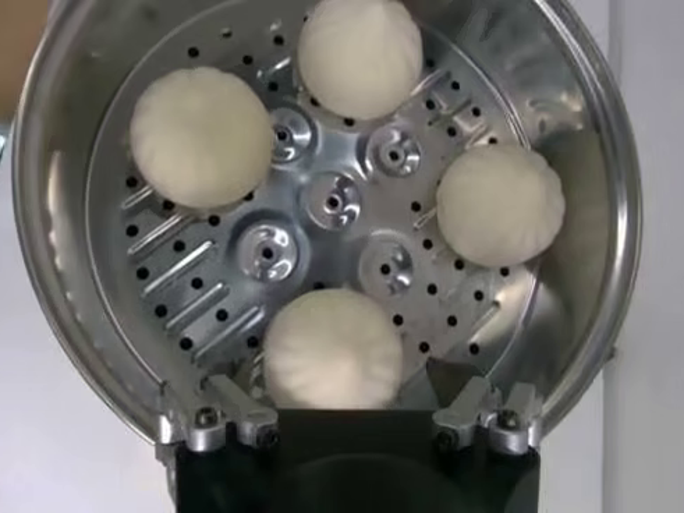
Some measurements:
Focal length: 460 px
(1) Please compute the straight-line distance between the spot at (581, 200) and the spot at (312, 101).
A) 0.02 meters
B) 0.09 meters
C) 0.17 meters
D) 0.05 meters
Solution: C) 0.17 meters
(2) What is the distance between the camera and the spot at (566, 103)?
A) 0.27 meters
B) 0.15 meters
Solution: A) 0.27 meters
(3) nearer the camera? the spot at (436, 229) or the spot at (677, 314)
A) the spot at (677, 314)
B) the spot at (436, 229)
Solution: B) the spot at (436, 229)
(4) How far off is the spot at (677, 314) from the spot at (567, 84)?
A) 0.31 meters
B) 0.51 meters
C) 0.12 meters
D) 0.19 meters
Solution: A) 0.31 meters
(5) What is the distance between the camera and the spot at (567, 84)?
A) 0.27 meters
B) 0.16 meters
C) 0.44 meters
D) 0.09 meters
Solution: A) 0.27 meters
